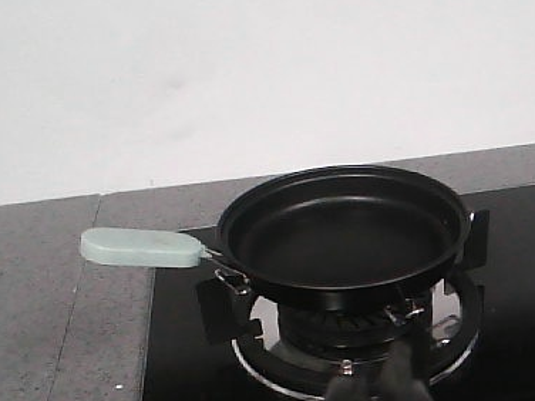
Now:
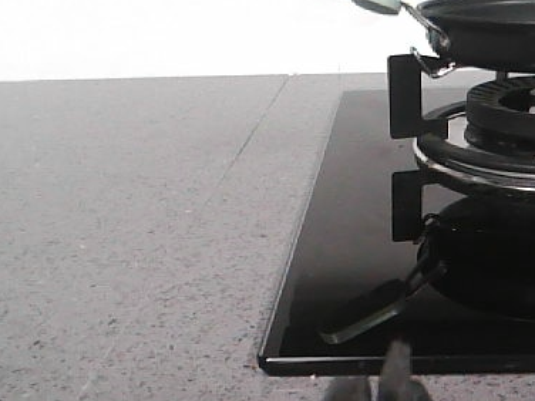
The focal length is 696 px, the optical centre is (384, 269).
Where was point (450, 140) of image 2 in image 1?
[265, 337]
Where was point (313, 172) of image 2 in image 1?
[138, 383]
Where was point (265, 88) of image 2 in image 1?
[75, 226]
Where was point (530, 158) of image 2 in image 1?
[336, 364]
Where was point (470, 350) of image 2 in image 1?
out of view
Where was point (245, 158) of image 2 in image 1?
[66, 365]
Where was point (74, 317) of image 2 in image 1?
out of view
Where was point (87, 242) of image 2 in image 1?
out of view
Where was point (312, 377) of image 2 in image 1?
out of view
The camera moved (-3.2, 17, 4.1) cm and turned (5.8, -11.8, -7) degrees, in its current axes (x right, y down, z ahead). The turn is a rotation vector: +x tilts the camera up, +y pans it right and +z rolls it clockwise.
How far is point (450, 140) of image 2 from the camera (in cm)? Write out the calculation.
Same point in image 1: (265, 337)
Lens distortion: small
Without the rotation = (265, 337) rotated by (-5.8, 11.8, 7) degrees = (397, 401)
Disparity in y = 401 − 140 = 261 px
Pixels from centre = 401 − 269 = 132 px
Depth = (focal length × move down − pixels from centre × move ahead) ÷ disparity = (696 × 17 − 132 × 4.1) ÷ 261 = (11832 − 541.2) ÷ 261 = 11290.8 ÷ 261 = 43.3 cm
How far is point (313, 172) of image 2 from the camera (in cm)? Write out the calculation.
Same point in image 1: (138, 383)
Lens distortion: small
Without the rotation = (138, 383) rotated by (-5.8, 11.8, 7) degrees = (271, 427)
Disparity in y = 427 − 172 = 255 px
Pixels from centre = 427 − 269 = 158 px
Depth = (focal length × move down − pixels from centre × move ahead) ÷ disparity = (696 × 17 − 158 × 4.1) ÷ 255 = (11832 − 647.8) ÷ 255 = 11184.2 ÷ 255 = 43.9 cm
